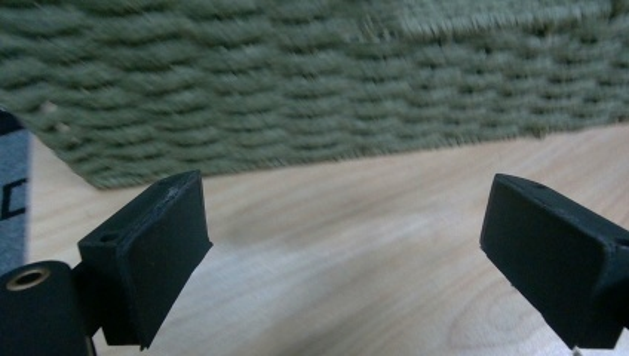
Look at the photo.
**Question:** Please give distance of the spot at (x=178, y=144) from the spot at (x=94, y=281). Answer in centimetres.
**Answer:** Looks like 9.3 centimetres.

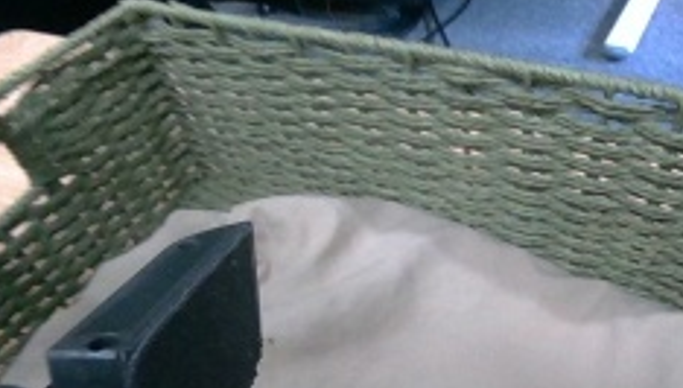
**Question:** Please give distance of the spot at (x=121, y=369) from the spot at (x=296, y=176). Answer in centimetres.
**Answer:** Looks like 29.8 centimetres.

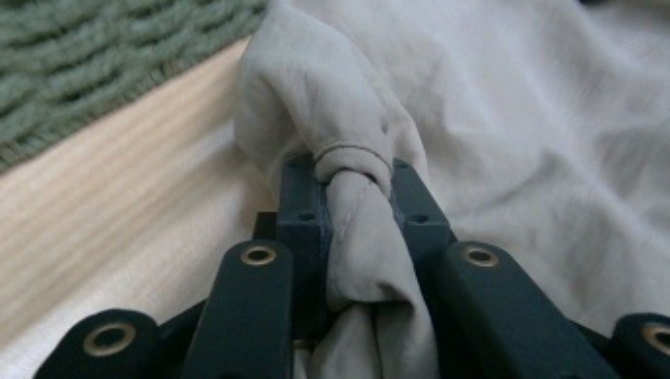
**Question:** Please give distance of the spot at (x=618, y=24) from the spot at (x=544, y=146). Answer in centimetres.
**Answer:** Looks like 8.5 centimetres.

